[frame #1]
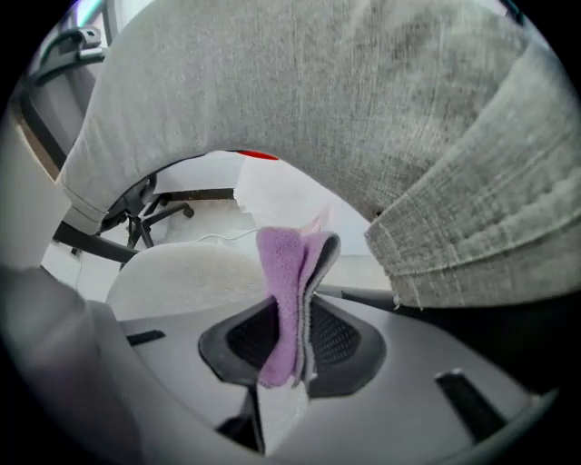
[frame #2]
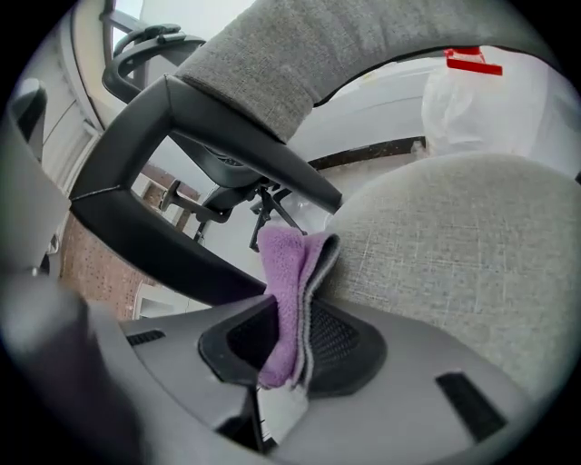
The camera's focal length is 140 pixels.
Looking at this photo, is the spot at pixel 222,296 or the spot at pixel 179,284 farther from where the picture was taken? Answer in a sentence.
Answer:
The spot at pixel 222,296, it's more distant.
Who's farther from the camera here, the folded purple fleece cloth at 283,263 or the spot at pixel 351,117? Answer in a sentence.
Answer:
The spot at pixel 351,117 sits farther back.
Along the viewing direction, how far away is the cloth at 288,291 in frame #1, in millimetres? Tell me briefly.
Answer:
95mm, roughly.
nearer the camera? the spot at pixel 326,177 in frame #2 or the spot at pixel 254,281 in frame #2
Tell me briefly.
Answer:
The spot at pixel 254,281 in frame #2, I think.
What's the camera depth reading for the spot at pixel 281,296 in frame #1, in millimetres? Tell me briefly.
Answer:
Depth: 95mm.
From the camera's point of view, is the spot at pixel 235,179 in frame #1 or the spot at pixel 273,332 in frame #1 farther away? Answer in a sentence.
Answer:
The spot at pixel 235,179 in frame #1, it's more distant.
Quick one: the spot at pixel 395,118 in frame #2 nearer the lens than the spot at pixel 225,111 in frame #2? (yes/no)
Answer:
No
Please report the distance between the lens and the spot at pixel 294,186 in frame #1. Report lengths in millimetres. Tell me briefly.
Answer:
Around 340mm.
